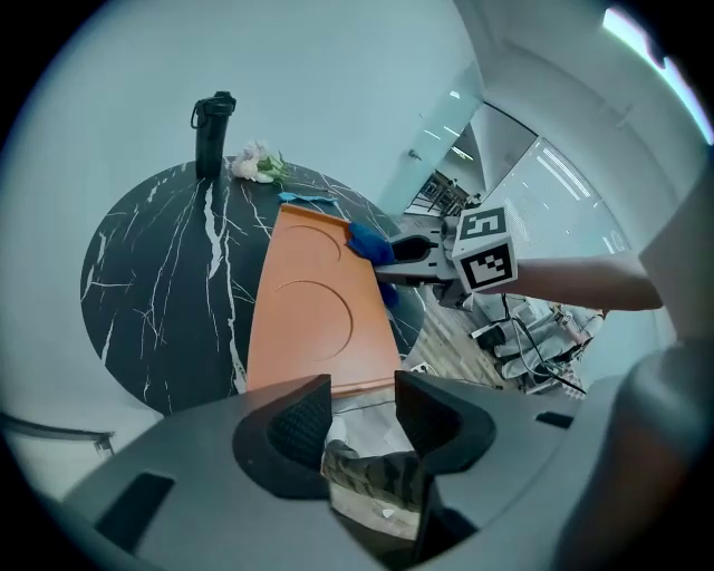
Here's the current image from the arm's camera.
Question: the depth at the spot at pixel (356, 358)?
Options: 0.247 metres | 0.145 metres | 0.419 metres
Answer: 0.145 metres

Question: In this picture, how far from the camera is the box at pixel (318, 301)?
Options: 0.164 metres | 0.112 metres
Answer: 0.164 metres

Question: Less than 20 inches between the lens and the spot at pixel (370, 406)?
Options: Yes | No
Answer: No

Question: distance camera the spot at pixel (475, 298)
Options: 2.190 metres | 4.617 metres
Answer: 2.190 metres

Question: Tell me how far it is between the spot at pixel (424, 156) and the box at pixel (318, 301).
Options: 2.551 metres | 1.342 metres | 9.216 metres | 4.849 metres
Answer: 2.551 metres

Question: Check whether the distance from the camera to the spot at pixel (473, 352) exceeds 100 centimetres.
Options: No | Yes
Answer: Yes

